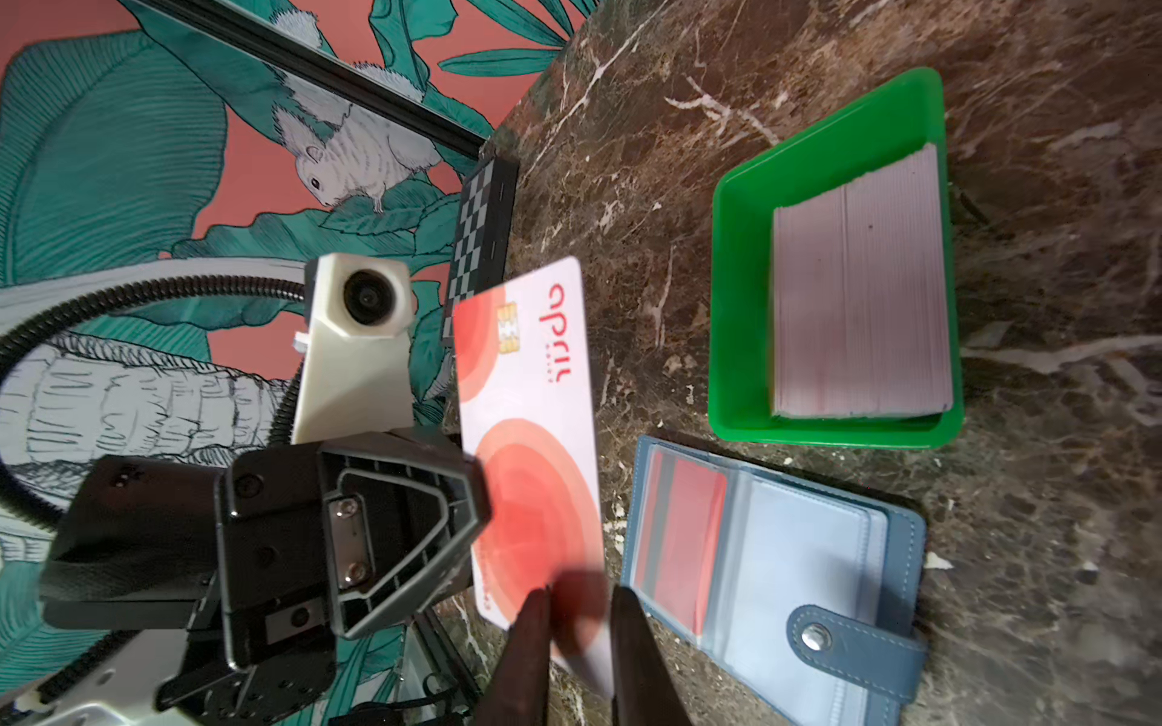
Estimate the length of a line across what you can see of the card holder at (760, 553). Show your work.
True size: about 15.7 cm
Opposite edges: (625, 553), (910, 631)
Size in the image = sqrt((910 - 625)^2 + (631 - 553)^2) = 295 px
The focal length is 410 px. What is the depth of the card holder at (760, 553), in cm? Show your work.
Depth = focal length * true size / size in the image = 410 * 15.7 / 295 = 21.8 cm
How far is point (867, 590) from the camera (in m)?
0.17
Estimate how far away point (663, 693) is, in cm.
6.3
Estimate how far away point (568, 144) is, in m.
0.46
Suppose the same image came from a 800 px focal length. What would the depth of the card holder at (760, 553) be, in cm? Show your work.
Depth = focal length * true size / size in the image = 800 * 15.7 / 295 = 42.6 cm
